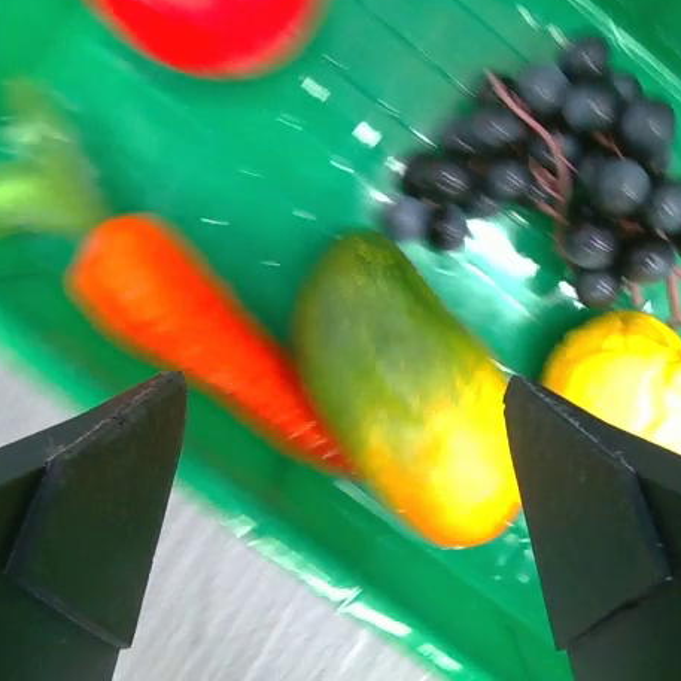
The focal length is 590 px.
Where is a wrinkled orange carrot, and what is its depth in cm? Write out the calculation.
Pixel: (137, 279)
Edge pixels: (87, 234), (344, 471)
Span in pixels = √((344 - 87)² + (471 - 234)²) = 350 px
Physical span ≈ 12.9 cm
Distance from the camera = focal length × physical span / span in pixels = 590 × 12.9 / 350 = 21.7 cm
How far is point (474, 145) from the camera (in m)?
0.206
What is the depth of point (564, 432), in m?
0.110
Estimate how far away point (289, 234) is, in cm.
24.2
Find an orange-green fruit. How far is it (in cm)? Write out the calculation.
Pixel: (406, 386)
Edge pixels: (320, 262), (504, 530)
Span in pixels = √((504 - 320)² + (530 - 262)²) = 325 px
Physical span ≈ 11.6 cm
Distance from the camera = focal length × physical span / span in pixels = 590 × 11.6 / 325 = 21.1 cm
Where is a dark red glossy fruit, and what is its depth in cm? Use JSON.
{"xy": [210, 21], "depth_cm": 17.8}
